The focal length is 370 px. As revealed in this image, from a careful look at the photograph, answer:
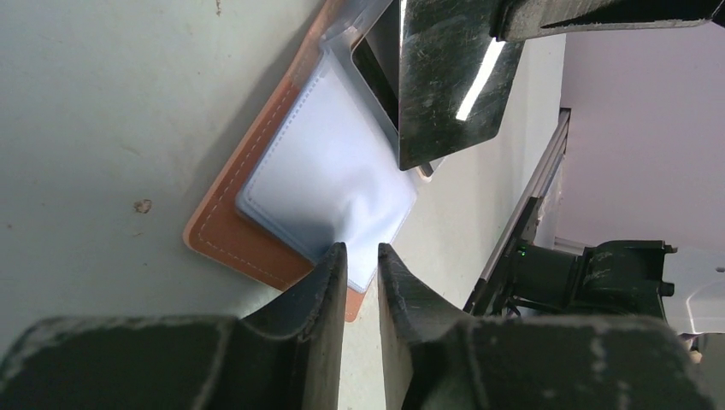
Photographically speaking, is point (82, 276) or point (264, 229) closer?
point (82, 276)

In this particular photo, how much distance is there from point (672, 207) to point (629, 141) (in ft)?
0.453

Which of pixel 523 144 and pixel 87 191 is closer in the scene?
pixel 87 191

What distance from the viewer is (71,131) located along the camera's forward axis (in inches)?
3.04

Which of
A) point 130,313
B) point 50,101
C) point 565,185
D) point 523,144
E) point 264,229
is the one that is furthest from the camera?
point 565,185

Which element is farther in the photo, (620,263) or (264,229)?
(620,263)

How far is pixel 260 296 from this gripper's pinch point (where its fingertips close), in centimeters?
4.3

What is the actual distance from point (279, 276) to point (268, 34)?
0.257 feet

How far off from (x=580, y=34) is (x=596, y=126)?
149 mm

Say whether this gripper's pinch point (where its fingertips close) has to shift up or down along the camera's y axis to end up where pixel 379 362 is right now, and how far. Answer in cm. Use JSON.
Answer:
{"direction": "down", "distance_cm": 7.5}

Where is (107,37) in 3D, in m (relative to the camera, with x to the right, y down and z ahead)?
(-0.056, -0.037, 0.079)

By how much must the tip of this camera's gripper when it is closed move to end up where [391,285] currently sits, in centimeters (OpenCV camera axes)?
(0.9, 0.3, -5.3)

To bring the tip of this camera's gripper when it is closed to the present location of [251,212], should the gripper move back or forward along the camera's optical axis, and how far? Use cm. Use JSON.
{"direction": "back", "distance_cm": 4.1}

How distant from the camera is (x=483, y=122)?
6.76 inches

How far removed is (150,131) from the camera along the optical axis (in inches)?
3.55

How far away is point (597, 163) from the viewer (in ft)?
2.028

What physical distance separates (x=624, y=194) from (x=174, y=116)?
0.726 meters

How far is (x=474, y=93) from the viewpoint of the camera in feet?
0.509

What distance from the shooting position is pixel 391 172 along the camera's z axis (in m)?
0.162

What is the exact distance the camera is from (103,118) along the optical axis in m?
0.082

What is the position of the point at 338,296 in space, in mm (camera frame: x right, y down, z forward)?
(-7, 26, 104)

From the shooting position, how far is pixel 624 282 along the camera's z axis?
0.336 m

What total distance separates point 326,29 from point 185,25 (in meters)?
0.048

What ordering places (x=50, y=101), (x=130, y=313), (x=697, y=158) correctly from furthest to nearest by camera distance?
(x=697, y=158) > (x=130, y=313) > (x=50, y=101)

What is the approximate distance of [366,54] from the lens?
0.415 feet

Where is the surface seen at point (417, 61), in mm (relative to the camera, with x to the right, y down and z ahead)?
(19, -52, 133)

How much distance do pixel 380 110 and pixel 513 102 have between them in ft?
0.790
